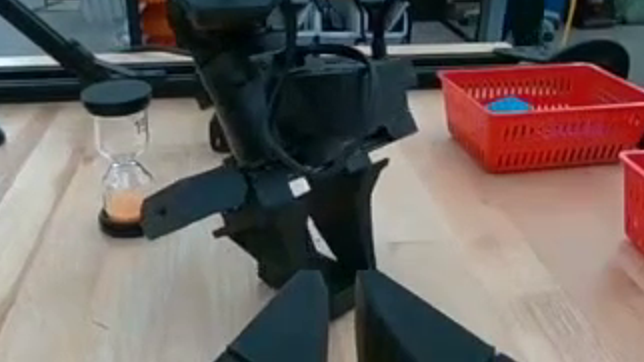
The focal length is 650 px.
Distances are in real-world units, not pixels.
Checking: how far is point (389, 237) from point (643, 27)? 4.058 m.
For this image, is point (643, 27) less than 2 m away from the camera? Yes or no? No.
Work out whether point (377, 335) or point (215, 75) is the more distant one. Point (215, 75).
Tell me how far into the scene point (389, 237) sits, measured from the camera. 0.448 m.
